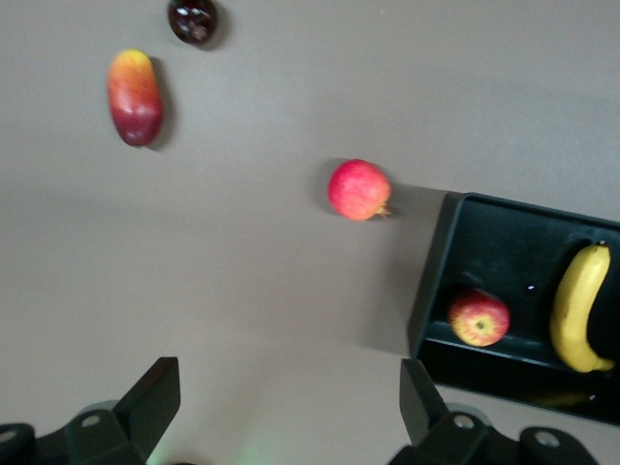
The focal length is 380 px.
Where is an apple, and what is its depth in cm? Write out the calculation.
Position in the image: (479, 317)
Edges: (458, 337), (497, 298)
Size in the image = √((497 − 458)² + (337 − 298)²) = 55 px
Real size ≈ 7.1 cm
Distance from the camera = focal length × real size ÷ size in the image = 380 × 7.1 ÷ 55 = 49.1 cm
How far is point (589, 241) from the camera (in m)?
0.505
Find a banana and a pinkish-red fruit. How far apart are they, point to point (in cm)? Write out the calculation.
Banana: at (584, 276), depth ≈ 47.8 cm
Pinkish-red fruit: at (358, 189), depth ≈ 45.2 cm
Offset across the image ≈ 31.3 cm
Depth offset = 47.8 − 45.2 = 2.6 cm
Straight-line distance = √(offset across the image² + depth offset²) = √(31.3² + 2.6²) = 31.4 cm
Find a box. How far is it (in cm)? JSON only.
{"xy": [511, 249], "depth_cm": 51.9}
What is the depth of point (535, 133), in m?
0.483
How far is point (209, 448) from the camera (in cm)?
65.4
